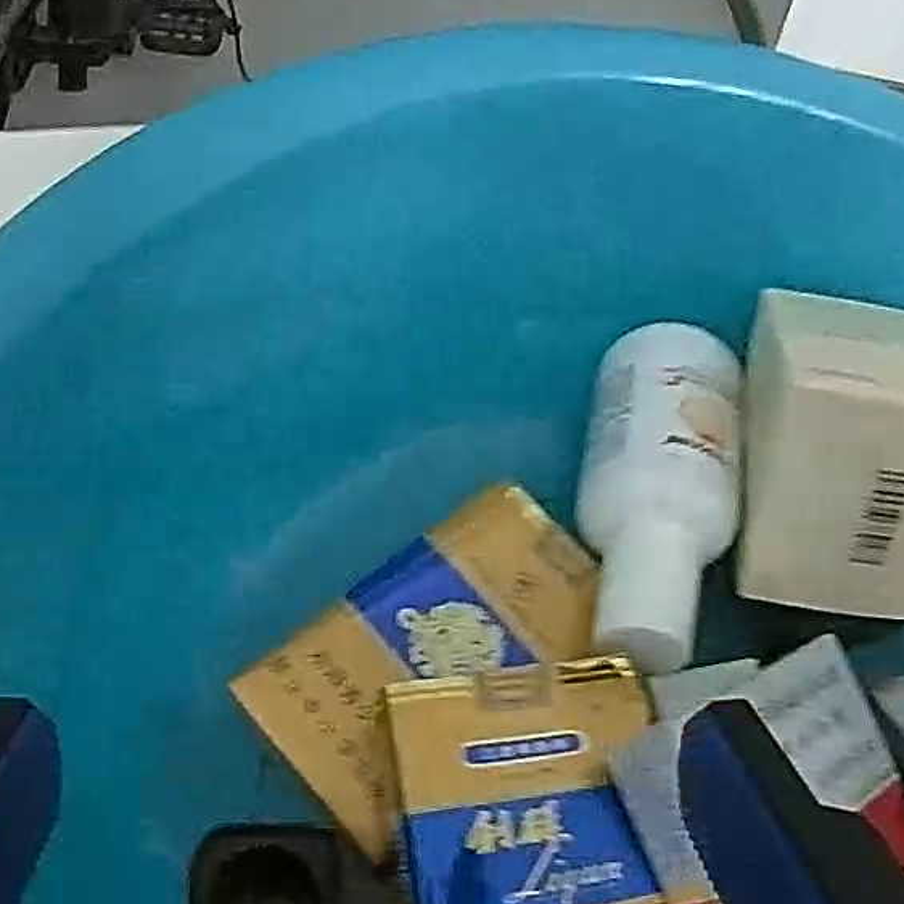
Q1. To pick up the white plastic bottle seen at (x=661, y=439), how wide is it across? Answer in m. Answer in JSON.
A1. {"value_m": 0.039}

